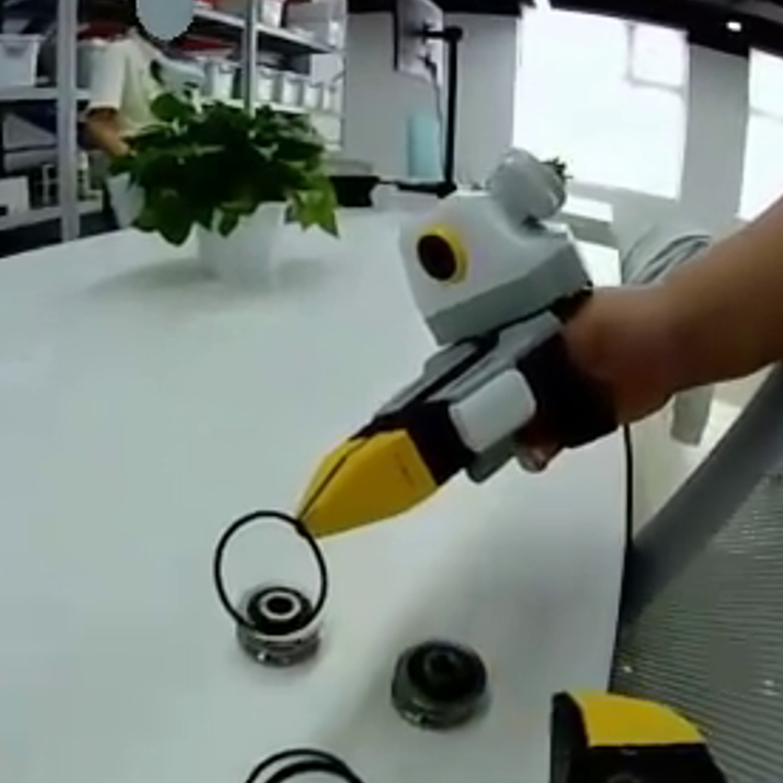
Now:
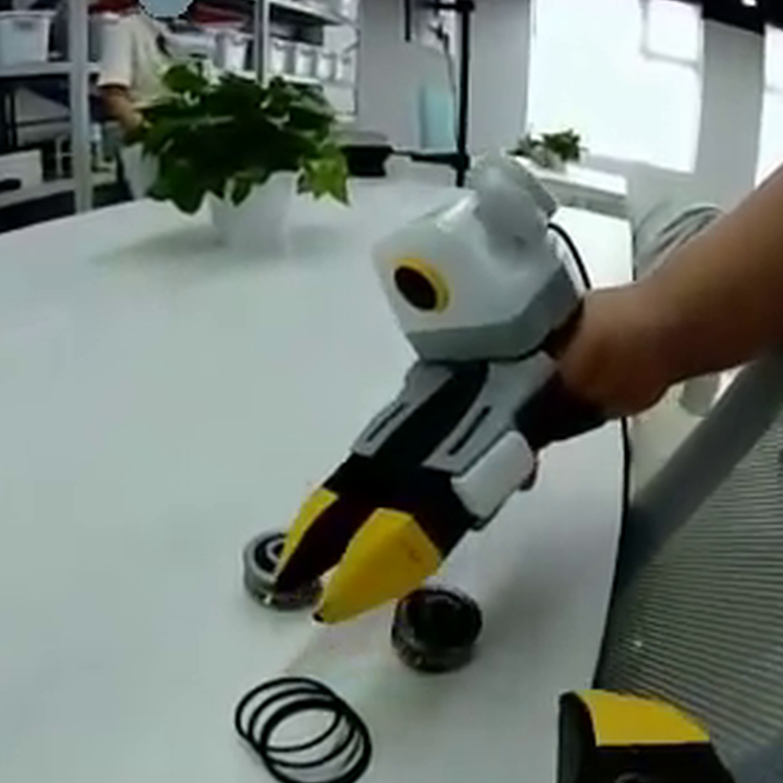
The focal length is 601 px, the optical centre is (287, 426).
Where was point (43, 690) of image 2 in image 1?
[29, 752]
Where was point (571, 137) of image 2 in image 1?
[557, 165]
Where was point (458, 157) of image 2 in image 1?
[444, 186]
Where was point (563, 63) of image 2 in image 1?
[548, 91]
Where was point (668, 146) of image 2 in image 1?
[653, 172]
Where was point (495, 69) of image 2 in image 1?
[481, 97]
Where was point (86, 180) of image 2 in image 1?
[72, 208]
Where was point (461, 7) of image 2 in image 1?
[448, 35]
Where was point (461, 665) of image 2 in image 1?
[464, 720]
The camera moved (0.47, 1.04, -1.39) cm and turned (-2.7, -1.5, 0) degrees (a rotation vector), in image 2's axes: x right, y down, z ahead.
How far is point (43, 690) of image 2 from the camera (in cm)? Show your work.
Match in image 1: (29, 752)
Lens distortion: too large to triangulate
Estimated depth ≈ 23.6 cm
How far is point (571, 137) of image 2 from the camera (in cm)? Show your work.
Match in image 1: (557, 165)
Lens distortion: too large to triangulate
Estimated depth ≈ 355.6 cm
